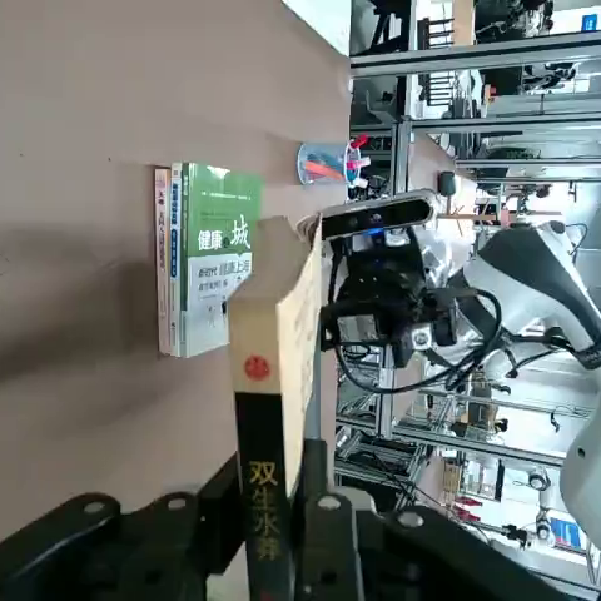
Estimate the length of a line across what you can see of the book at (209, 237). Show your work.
Actual span ≈ 23.7 cm
Edge pixels: (209, 165), (209, 349)
Span in pixels = 349 − 165 = 184 px
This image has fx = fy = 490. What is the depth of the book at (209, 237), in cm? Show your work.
Distance = focal length × actual span ÷ span in pixels = 490 × 23.7 ÷ 184 = 63.1 cm
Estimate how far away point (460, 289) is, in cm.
42.3
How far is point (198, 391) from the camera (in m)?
0.707
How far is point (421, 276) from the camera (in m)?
0.412
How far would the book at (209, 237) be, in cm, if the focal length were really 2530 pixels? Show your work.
Distance = focal length × actual span ÷ span in pixels = 2530 × 23.7 ÷ 184 = 325.9 cm
